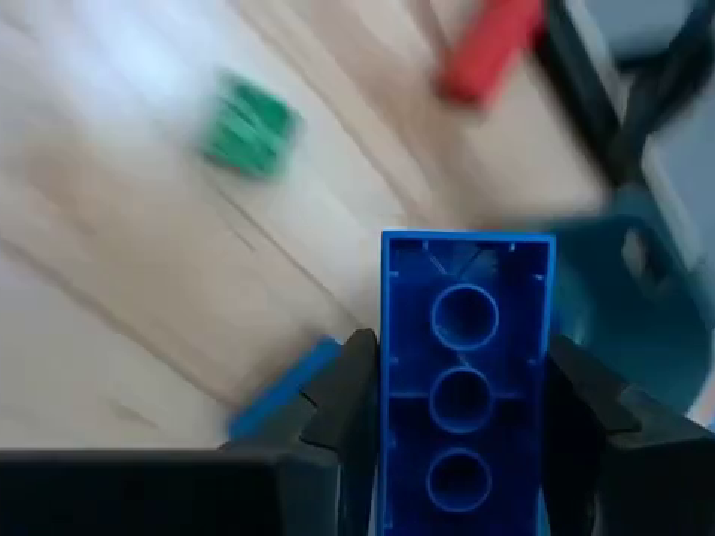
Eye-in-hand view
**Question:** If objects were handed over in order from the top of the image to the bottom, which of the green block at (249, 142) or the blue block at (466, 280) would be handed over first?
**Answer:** the green block

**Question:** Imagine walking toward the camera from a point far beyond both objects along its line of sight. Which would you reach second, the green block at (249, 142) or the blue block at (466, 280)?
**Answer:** the blue block

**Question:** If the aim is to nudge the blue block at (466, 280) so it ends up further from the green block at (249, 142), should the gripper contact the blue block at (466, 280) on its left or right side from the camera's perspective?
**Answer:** left

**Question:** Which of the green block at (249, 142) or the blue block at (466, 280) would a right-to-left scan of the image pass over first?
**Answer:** the blue block

